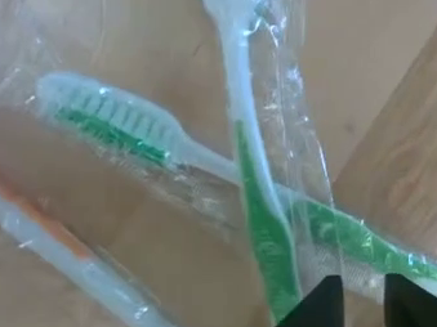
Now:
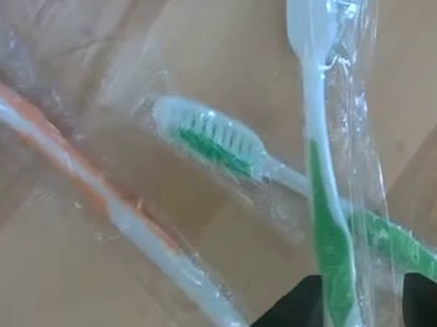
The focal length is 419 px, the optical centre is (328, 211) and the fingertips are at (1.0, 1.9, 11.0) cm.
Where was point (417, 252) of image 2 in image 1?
[370, 243]
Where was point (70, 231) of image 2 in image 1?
out of view
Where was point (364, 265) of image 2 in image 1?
[308, 261]
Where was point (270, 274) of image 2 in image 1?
[201, 277]
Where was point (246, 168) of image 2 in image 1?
[157, 154]
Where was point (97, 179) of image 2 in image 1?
out of view
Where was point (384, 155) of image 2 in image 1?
[328, 135]
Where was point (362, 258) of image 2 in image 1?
[305, 253]
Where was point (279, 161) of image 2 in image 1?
[200, 146]
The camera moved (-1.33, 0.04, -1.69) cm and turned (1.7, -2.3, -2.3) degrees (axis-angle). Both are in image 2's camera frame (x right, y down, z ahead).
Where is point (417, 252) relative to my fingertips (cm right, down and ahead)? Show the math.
Same point in image 1: (370, 243)
Lens distortion: small
Without the rotation = (370, 243) rotated by (-1.7, 2.3, 2.3) degrees = (386, 258)
Disparity in x = 386 - 417 = -31 px
Pixels from centre = 386 - 328 = 58 px
Depth = (focal length · move right - pixels from centre · move ahead) / disparity = (419 · (-1.33) - 58 · (-1.69)) / (-31) = (-557.27 - (-98.02)) / (-31) = -459.25 / (-31) = 14.8 cm
Right of the camera = (x - centre x) · depth / focal length = (417 - 328) · 14.8 / 419 = 3.1 cm
Down from the camera = (y - centre y) · depth / focal length = (252 - 211) · 14.8 / 419 = 1.4 cm
Offset = (right, down, depth) - fingertips = (3.1, 1.4, 14.8) - (1.0, 1.9, 11.0) = (2.1, -0.5, 3.8) cm
Between the fingers? no
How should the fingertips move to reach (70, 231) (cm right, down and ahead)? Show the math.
Same point in image 1: out of view, so can't triangulate
Depth by eye ≈ 11.6 cm
Right of the camera = (x - centre x) · depth / focal length = (70 - 328) · 11.6 / 419 = -7.1 cm
Down from the camera = (y - centre y) · depth / focal length = (231 - 211) · 11.6 / 419 = 0.6 cm
Offset = (right, down, depth) - fingertips = (-7.1, 0.6, 11.6) - (1.0, 1.9, 11.0) = (-8.1, -1.3, 0.6) cm
Between the fingers? no
